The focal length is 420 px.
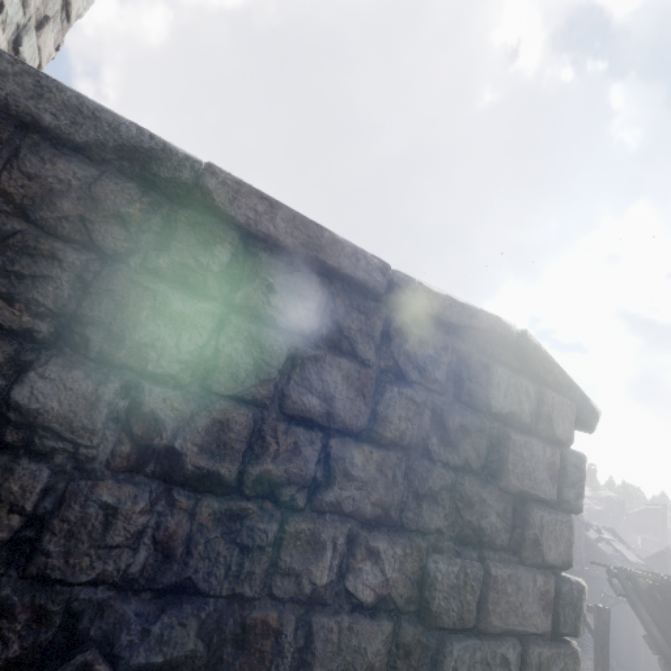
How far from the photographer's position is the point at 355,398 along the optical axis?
2.43m

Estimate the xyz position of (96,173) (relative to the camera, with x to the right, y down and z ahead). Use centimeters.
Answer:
(-107, -74, 194)

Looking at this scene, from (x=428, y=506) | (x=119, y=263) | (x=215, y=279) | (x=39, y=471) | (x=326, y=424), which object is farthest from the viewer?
(x=428, y=506)

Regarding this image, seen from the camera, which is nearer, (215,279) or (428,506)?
(215,279)

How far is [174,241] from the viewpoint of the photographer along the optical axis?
2063 millimetres

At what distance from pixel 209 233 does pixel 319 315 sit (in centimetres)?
72

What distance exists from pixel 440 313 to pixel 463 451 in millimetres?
934

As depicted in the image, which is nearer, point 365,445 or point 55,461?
point 55,461

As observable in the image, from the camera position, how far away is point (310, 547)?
7.22 feet

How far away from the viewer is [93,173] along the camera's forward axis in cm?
193

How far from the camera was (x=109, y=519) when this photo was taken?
1.82 m

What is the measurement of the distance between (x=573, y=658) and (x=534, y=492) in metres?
1.17

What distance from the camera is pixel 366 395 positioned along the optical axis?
247 cm

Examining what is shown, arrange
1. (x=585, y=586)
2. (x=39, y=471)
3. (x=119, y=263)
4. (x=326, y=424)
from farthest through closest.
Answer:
(x=585, y=586) → (x=326, y=424) → (x=119, y=263) → (x=39, y=471)

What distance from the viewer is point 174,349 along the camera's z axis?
2007 mm

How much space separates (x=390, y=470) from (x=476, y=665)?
1.26 meters

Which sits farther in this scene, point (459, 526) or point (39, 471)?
point (459, 526)

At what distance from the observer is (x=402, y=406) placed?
258 centimetres

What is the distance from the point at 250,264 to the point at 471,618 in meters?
2.42

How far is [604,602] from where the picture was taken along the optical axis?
2305cm

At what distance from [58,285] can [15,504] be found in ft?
2.76

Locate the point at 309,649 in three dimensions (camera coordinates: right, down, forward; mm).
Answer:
(-115, 1506, 2134)

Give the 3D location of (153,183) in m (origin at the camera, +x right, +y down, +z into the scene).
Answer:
(-0.86, -0.73, 2.04)
